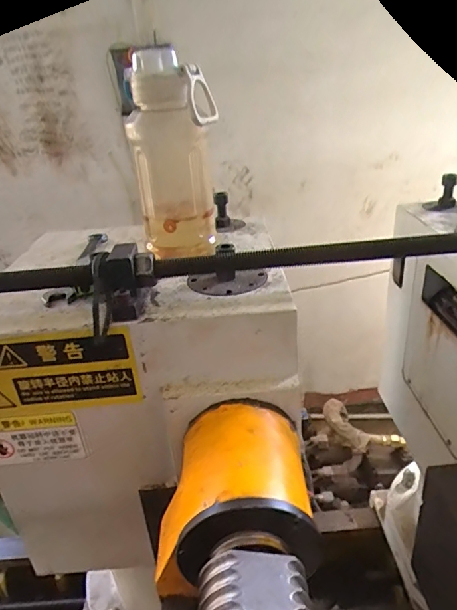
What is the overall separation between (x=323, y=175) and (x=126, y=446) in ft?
4.352

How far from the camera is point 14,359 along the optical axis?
478 mm

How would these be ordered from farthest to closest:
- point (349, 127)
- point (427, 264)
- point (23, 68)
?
point (349, 127)
point (23, 68)
point (427, 264)

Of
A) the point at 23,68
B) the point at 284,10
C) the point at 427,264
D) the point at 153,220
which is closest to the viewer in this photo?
the point at 153,220

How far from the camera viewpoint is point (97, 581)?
836 millimetres

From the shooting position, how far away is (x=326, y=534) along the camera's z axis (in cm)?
100.4

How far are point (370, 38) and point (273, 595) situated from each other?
5.318 ft

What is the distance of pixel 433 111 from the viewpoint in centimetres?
153.7

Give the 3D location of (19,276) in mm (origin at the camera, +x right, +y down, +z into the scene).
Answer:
(-227, -31, 488)

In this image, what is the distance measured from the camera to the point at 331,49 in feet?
4.766

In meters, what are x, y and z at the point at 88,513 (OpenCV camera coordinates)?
(-0.184, 0.273, 0.588)

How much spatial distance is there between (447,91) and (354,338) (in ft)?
3.311

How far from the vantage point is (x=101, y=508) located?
0.584 metres

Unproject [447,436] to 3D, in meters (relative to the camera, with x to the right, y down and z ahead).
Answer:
(0.317, 0.190, 0.649)

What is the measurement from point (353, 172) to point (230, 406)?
1341 millimetres

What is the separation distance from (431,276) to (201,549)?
0.507 metres

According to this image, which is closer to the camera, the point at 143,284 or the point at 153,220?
the point at 143,284

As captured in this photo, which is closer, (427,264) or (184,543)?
(184,543)

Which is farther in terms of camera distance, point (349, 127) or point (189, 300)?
point (349, 127)

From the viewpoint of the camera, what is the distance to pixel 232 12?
129.3cm

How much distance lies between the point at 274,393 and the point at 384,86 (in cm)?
140.2

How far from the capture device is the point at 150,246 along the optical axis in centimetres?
57.6

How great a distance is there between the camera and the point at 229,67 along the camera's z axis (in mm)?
1383
